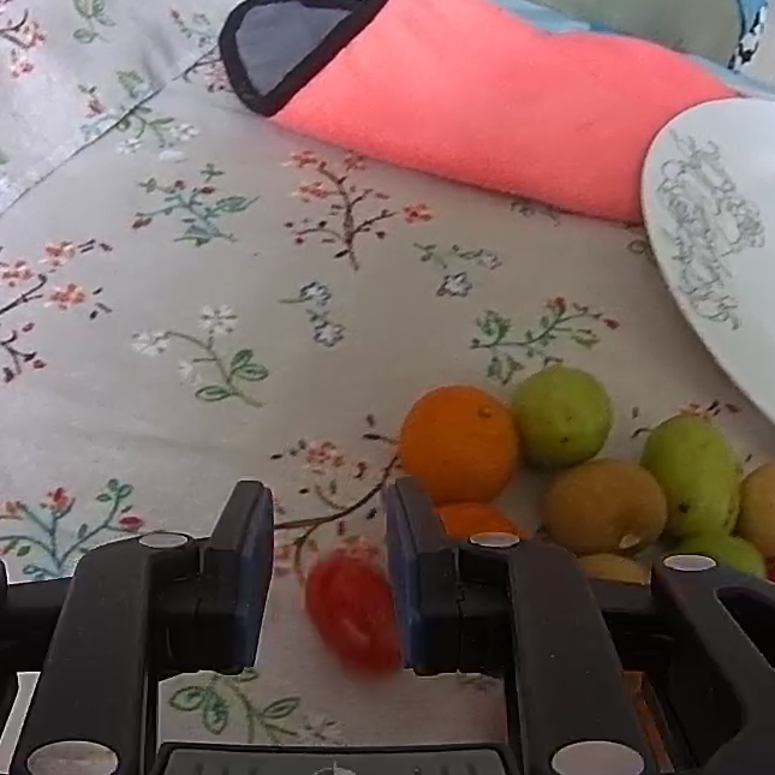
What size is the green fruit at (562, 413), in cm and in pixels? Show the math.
Physical span ≈ 2.7 cm
Opposite edges: (550, 365), (576, 464)
Apparent span = √((576 - 550)² + (464 - 365)²) = 102 px
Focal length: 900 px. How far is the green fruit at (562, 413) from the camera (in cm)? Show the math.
Distance = focal length × physical span / apparent span = 900 × 2.7 / 102 = 23.8 cm
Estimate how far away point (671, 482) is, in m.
0.222
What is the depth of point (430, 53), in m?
0.332
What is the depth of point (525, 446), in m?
0.228
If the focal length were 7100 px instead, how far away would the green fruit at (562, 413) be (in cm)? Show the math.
Distance = focal length × physical span / apparent span = 7100 × 2.7 / 102 = 187.9 cm
